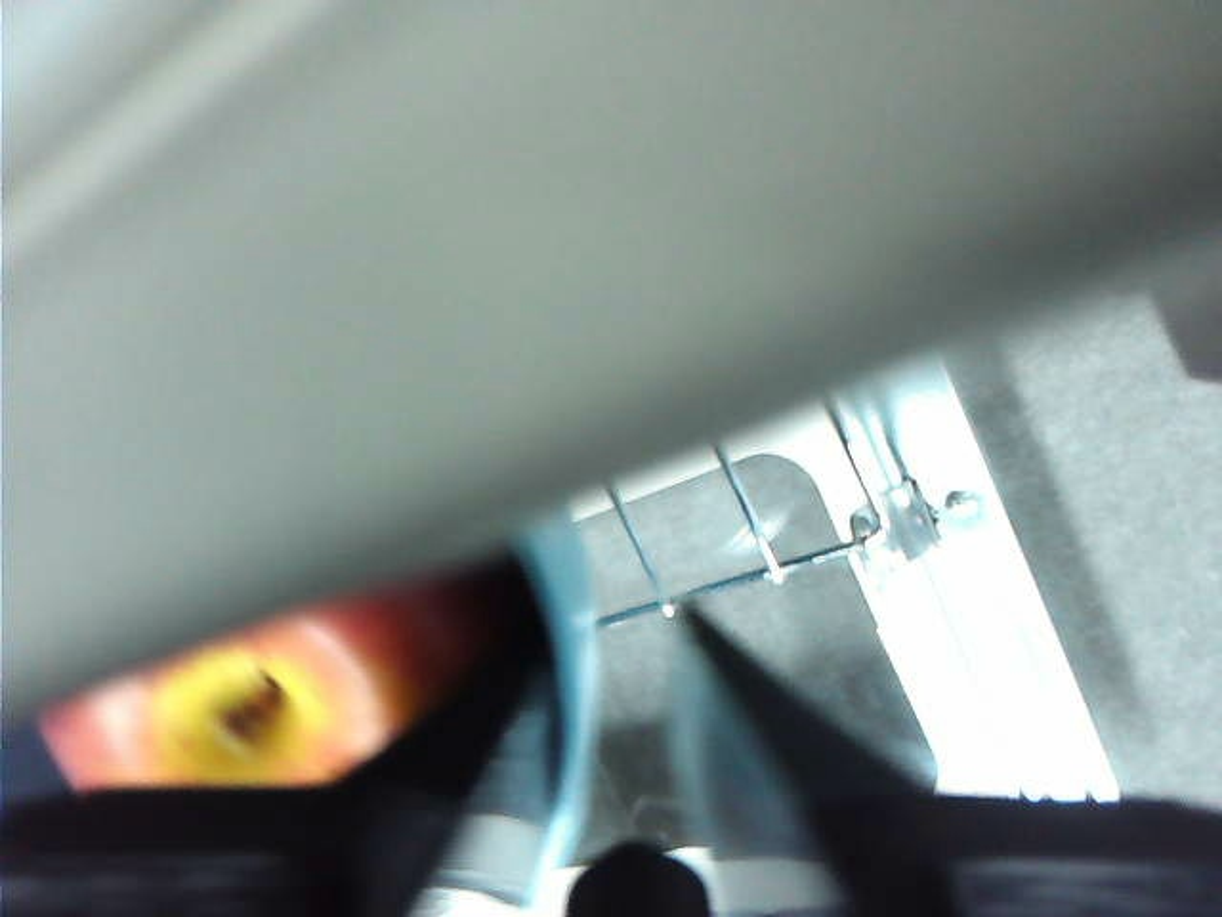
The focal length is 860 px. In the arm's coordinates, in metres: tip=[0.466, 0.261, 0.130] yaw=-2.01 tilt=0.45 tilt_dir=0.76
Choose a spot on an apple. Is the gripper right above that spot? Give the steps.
Apple: pixel (228, 703)
Going straight down, the gripper lands at: (787, 477)
Offset right in the image ≈ -0.025 m
Offset up in the image ≈ 0.006 m (measured parallel to the ground, though from here the point appears below the landing spot)
Image right, in the arm's axes = (cos(yaw), sin(yaw)) = (cos(-2.01), sin(-2.01)) = (-0.425, -0.905)
Image up, in the arm's axes = (-sin(yaw), cos(yaw)) = (0.905, -0.425)
Move = offset right × image right + offset up × image up = -0.025 × (-0.425, -0.905) + 0.006 × (0.905, -0.425) = (0.016, 0.020) m
Target = tip + move = (0.466, 0.261) + (0.016, 0.020) = (0.482, 0.281) m
Length of the move = √(0.016² + 0.020²) = 0.026 m
Lined up (within 0.02 m)? 0.026 ≥ 0.02, so no
